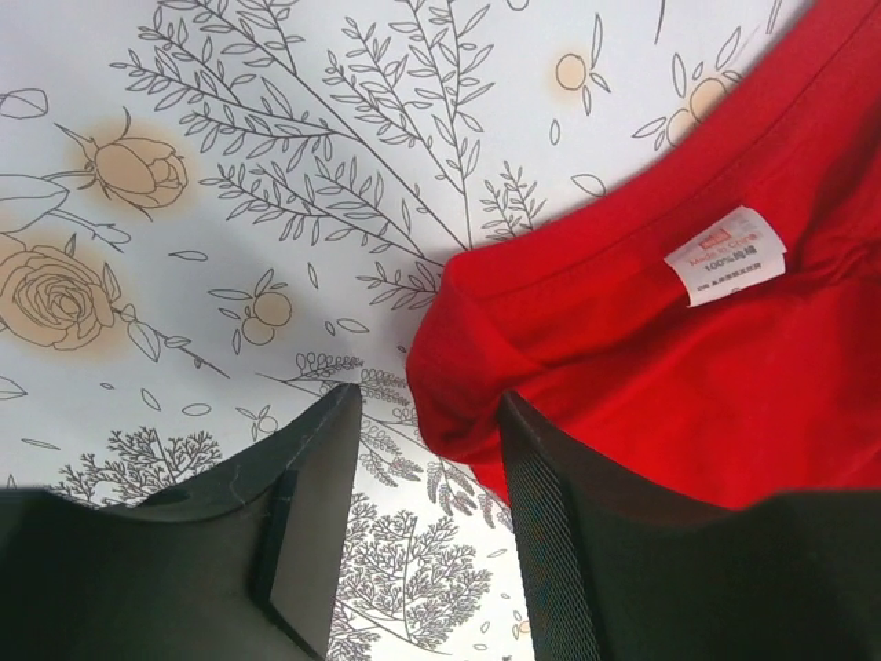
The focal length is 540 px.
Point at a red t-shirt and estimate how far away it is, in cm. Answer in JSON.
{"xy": [738, 398], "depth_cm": 17.6}
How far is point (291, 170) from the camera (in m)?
0.130
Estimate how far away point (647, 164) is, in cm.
14.9
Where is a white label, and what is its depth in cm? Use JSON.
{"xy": [735, 255], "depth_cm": 13.8}
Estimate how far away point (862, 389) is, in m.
0.186
